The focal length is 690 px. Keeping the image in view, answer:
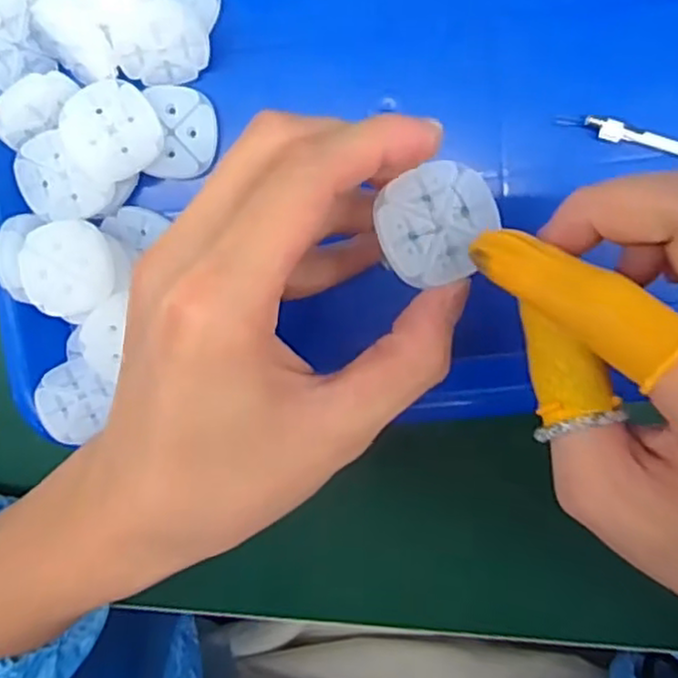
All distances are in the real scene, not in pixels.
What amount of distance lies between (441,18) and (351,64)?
39 millimetres

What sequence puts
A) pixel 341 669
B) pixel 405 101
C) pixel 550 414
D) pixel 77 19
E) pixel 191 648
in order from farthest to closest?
pixel 341 669, pixel 191 648, pixel 405 101, pixel 77 19, pixel 550 414

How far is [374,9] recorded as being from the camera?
0.903 ft

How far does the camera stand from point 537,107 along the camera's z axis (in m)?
0.278

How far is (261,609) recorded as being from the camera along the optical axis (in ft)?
1.277

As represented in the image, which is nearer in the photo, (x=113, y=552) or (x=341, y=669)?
(x=113, y=552)

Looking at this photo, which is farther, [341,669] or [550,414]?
[341,669]

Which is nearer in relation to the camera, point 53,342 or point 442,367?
point 442,367

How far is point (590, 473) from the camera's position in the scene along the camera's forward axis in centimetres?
19.2

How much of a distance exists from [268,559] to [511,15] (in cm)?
30.3

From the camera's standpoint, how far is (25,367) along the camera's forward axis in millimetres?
280

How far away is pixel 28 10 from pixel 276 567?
0.302m

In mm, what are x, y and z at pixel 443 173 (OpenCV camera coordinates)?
(31, -49, 205)

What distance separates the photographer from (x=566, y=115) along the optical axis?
0.278 metres

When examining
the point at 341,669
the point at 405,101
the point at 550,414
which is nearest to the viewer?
the point at 550,414

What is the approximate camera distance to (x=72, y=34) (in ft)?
0.839

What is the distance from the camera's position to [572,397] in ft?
0.634

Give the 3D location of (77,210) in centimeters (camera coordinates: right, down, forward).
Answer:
(-10.5, -5.1, 27.4)

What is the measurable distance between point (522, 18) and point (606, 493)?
188 mm

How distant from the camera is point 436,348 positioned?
0.201 metres

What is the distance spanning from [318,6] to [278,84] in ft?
0.111

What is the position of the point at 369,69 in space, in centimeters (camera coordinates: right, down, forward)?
(1.2, -10.9, 27.9)

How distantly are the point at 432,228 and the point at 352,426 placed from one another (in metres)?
0.064
